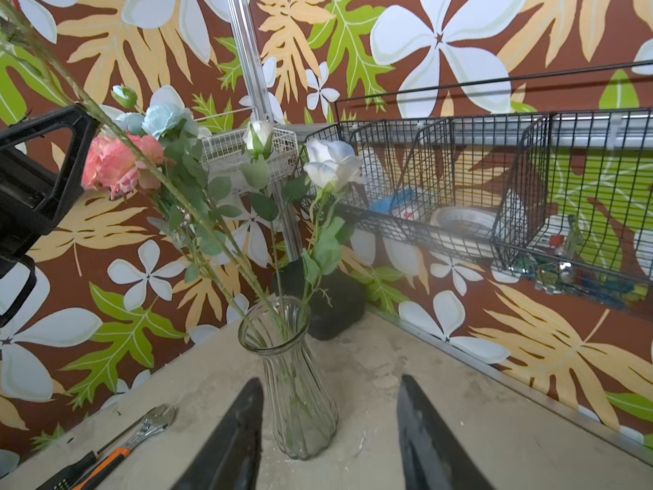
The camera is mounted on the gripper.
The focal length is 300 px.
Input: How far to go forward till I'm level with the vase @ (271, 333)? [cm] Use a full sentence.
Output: The approach-axis offset between the TCP and the vase @ (271, 333) is 24.0 centimetres.
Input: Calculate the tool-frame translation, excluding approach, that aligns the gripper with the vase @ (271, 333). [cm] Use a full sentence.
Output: The alignment correction needed for the vase @ (271, 333) in the gripper frame is 7.9 centimetres to the left and 22.1 centimetres down.
